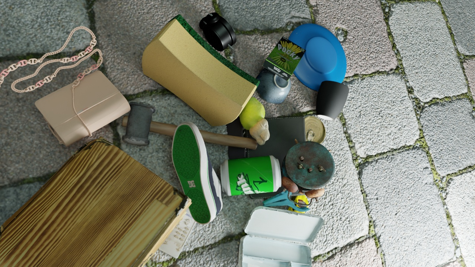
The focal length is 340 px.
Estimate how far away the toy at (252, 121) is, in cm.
83.4
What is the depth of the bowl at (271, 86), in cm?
95.2
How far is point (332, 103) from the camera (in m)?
0.97
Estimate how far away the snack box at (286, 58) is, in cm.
95.5
